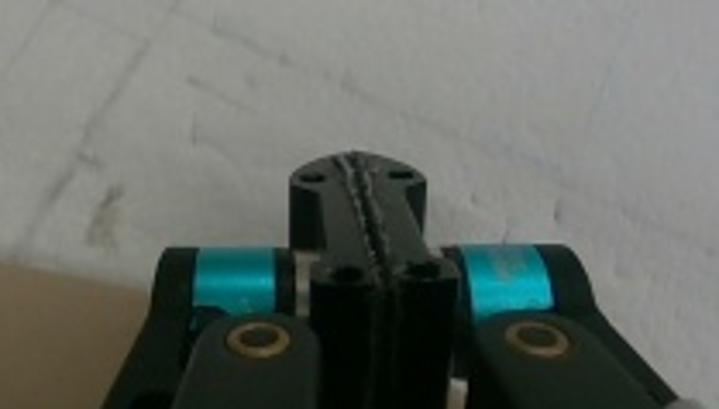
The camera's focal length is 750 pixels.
> Looking at this photo, what's the depth of point (297, 91)? Give it in centimetres. Reply in plain English.
It's about 12.9 centimeters away.
> Can you tell if point (490, 149) is more than 6 centimeters away from the camera? Reply YES or NO.
YES
> Give the depth of point (345, 183) relative to the camera. Give it in centimetres. Reply in plain English.
Its depth is about 9.4 centimeters.
> Is the separation between point (634, 273) and the camera under 5 centimeters? Reply YES or NO.
NO
> Judge whether point (325, 60) lies more than 20 centimeters away from the camera. Reply YES or NO.
NO
